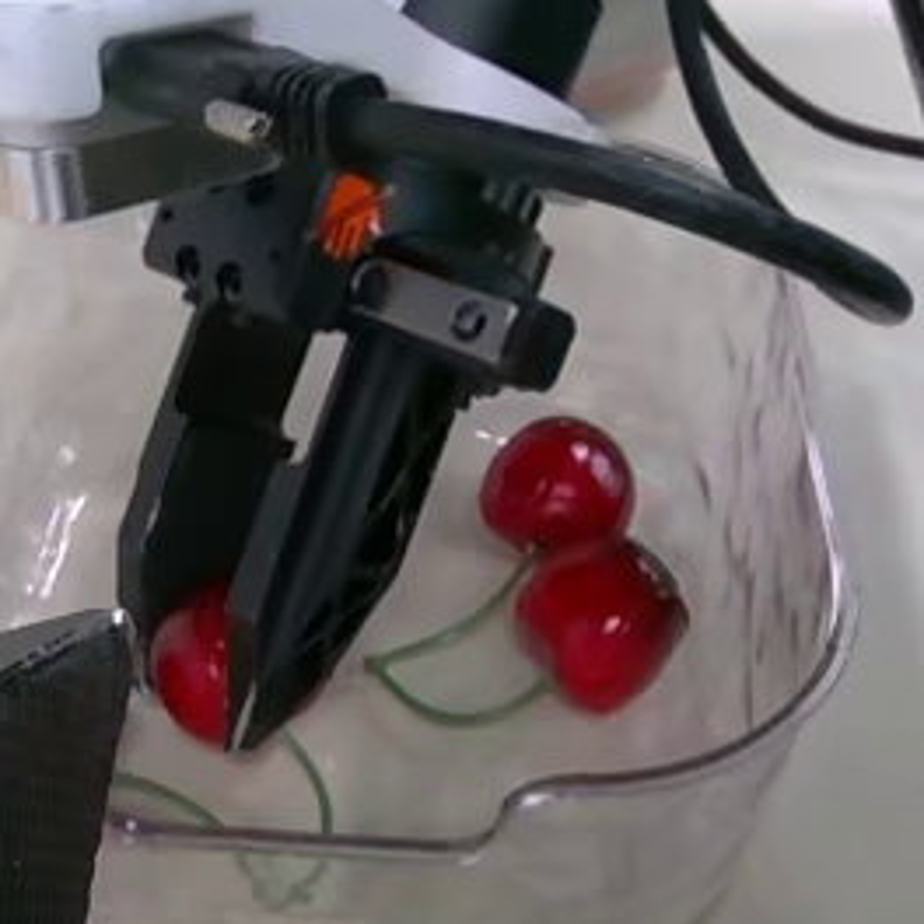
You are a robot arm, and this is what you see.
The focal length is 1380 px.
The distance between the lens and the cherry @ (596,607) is 10.0 inches.
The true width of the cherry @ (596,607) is 1.1 inches.
